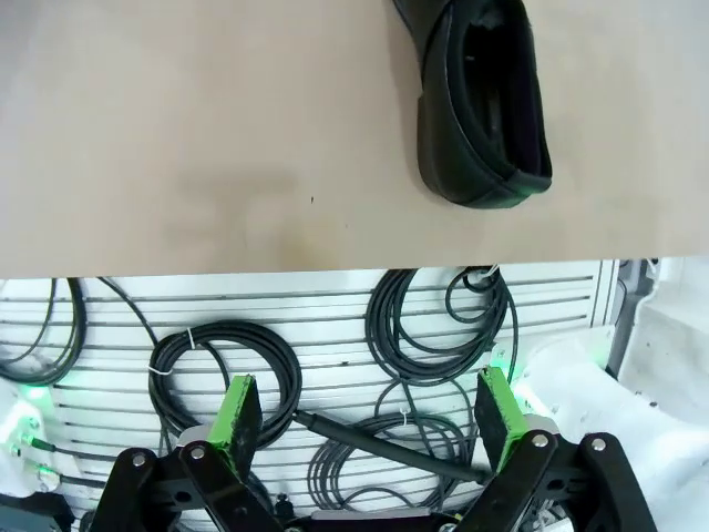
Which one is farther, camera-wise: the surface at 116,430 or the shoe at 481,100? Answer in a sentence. It would be the surface at 116,430.
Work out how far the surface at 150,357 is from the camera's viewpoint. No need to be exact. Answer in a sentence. I'd say 16 inches.
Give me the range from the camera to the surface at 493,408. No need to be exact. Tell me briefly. 5 inches, roughly.
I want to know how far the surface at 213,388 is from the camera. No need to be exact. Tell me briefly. Depth: 17 inches.
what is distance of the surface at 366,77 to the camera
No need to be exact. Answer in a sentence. The depth is 10 inches.
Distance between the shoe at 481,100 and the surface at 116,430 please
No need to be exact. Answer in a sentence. It comes to 21 inches.
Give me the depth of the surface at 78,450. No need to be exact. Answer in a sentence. I'd say 17 inches.
